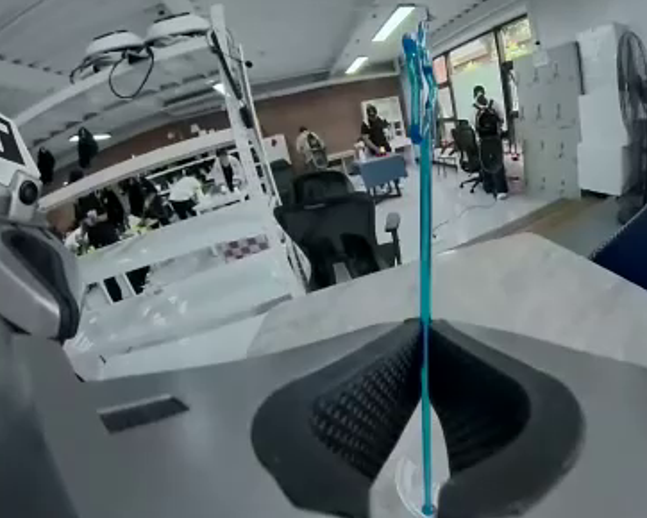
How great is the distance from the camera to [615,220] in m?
1.39

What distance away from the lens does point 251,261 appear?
6.892ft

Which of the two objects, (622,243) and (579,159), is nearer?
(622,243)

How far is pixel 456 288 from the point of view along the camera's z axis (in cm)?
48.0

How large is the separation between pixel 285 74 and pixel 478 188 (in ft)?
14.83

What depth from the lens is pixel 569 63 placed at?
149.2 cm

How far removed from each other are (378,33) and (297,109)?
2.79 metres

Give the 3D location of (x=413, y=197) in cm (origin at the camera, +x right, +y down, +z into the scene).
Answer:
(152.7, -104.0, 443.5)

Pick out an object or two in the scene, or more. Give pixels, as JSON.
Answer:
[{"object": "thin teal star stick", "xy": [422, 315]}]

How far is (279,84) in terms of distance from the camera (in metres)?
5.28

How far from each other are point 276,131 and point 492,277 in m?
6.11

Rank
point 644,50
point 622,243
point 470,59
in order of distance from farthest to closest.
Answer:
point 470,59, point 644,50, point 622,243

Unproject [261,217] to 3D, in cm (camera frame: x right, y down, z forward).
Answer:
(-32.0, -20.5, 144.7)

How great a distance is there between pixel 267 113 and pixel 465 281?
621.2 cm

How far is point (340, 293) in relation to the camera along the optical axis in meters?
0.61

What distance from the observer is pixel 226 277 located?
1.99m

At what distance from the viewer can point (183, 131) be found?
5.54 meters

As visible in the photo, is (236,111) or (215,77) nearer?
(236,111)
